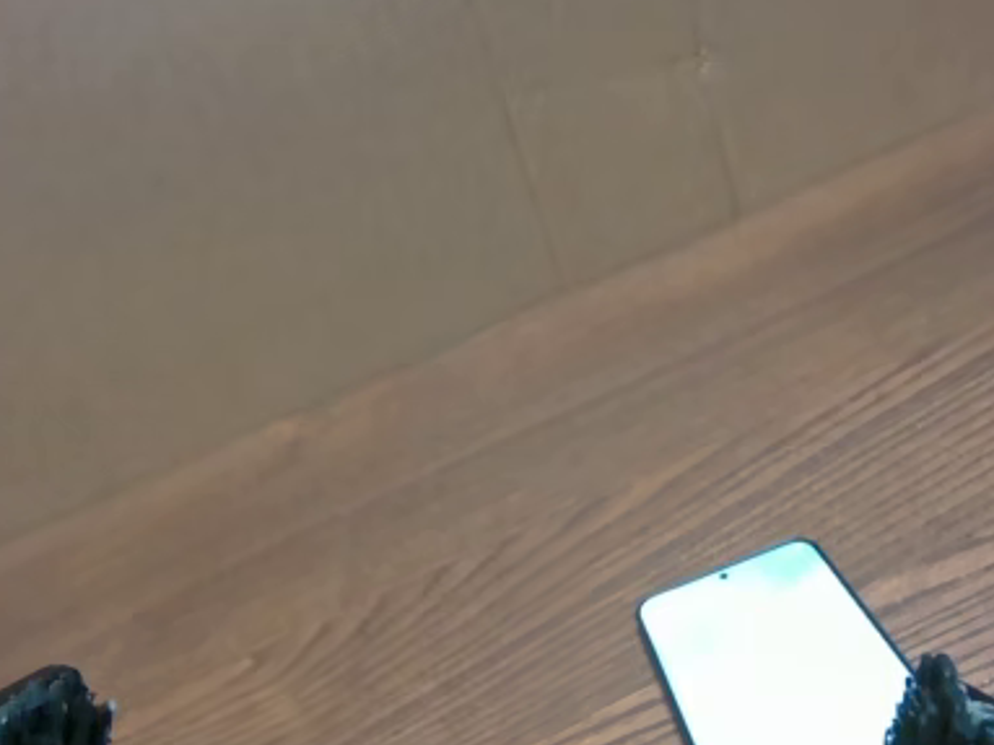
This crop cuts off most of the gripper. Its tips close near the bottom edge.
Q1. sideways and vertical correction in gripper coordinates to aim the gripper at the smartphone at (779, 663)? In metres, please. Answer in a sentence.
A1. Aligning the claw with the smartphone at (779, 663) in the gripper frame takes 0.096 m to the right and 0.135 m down.

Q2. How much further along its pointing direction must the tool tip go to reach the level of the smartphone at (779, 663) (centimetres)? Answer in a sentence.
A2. Measured along the approach axis, the fingertips are short of the smartphone at (779, 663) by 15.6 cm.

